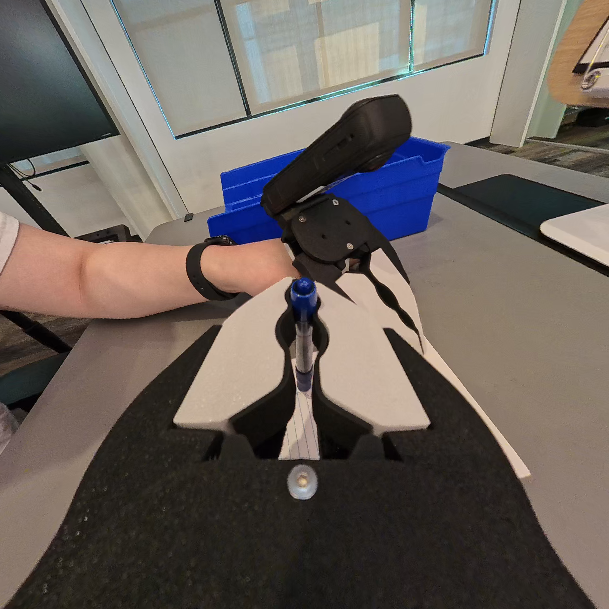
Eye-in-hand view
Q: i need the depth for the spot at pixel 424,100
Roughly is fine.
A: 2.48 metres.
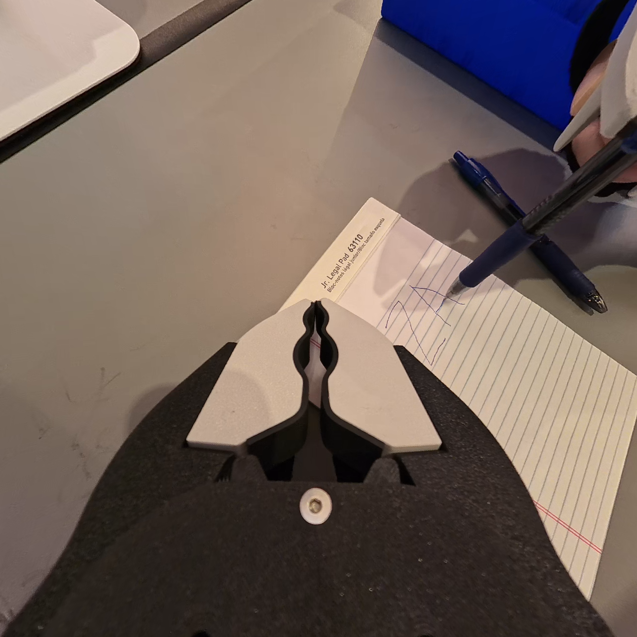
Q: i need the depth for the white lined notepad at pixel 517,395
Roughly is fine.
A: 0.15 metres.
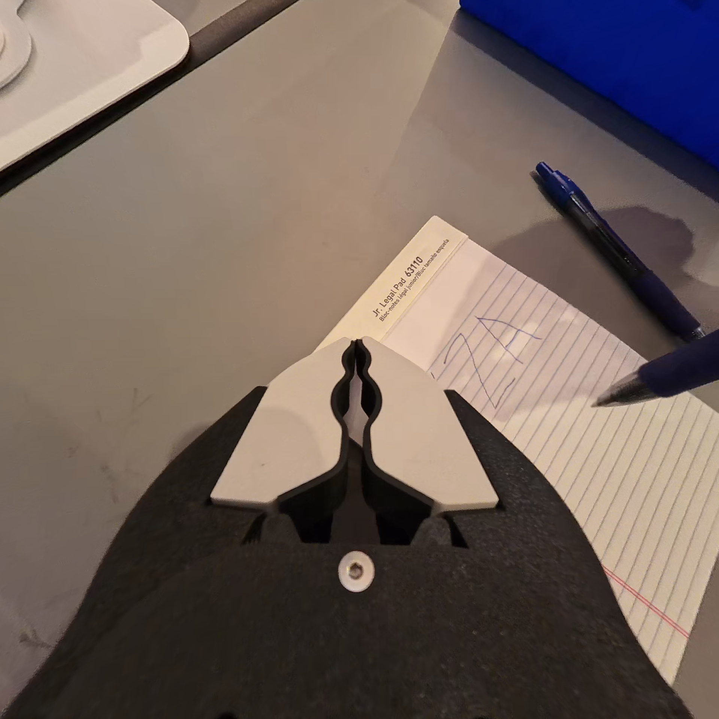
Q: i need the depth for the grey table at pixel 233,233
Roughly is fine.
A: 0.16 metres.
